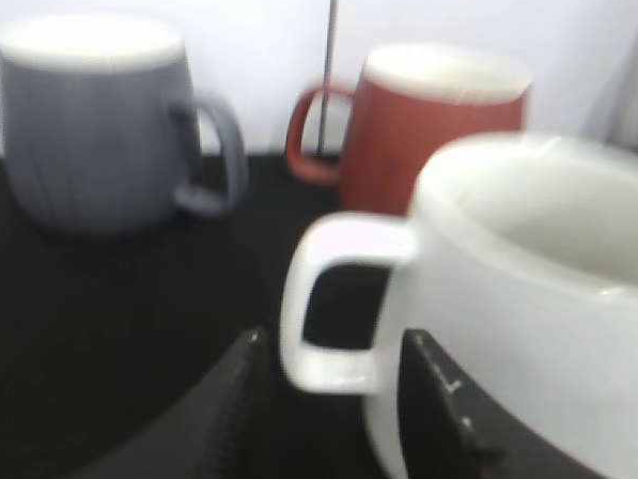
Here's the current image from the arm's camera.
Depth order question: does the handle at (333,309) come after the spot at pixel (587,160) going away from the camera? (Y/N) Y
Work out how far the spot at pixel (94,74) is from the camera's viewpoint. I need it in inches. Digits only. 8.2
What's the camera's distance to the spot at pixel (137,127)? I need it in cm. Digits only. 22.8
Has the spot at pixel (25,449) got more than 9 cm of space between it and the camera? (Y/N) Y
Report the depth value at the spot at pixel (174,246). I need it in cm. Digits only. 25.2
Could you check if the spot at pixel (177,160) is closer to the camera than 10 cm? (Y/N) N
